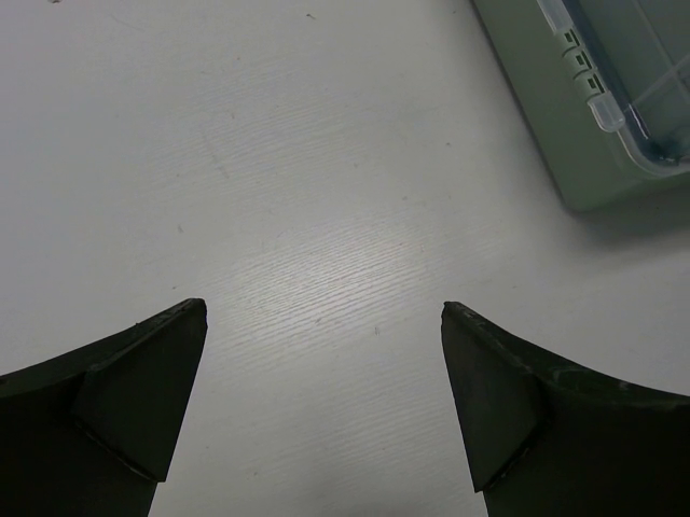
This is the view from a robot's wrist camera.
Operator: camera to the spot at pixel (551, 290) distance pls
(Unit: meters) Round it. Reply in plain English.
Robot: The range from the camera to the spot at pixel (551, 290) is 0.36 m.
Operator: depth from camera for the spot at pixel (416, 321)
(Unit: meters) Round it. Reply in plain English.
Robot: In camera coordinates, the spot at pixel (416, 321) has a depth of 0.35 m.
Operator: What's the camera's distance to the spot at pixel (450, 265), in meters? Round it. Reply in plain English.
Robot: The spot at pixel (450, 265) has a depth from the camera of 0.36 m.
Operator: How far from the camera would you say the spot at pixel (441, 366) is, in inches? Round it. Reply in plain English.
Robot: The spot at pixel (441, 366) has a depth from the camera of 13 in.
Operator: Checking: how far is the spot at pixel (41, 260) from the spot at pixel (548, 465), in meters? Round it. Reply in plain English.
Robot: The distance separating the spot at pixel (41, 260) and the spot at pixel (548, 465) is roughly 0.41 m.
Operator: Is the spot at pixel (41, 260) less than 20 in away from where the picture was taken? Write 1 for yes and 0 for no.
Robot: 1
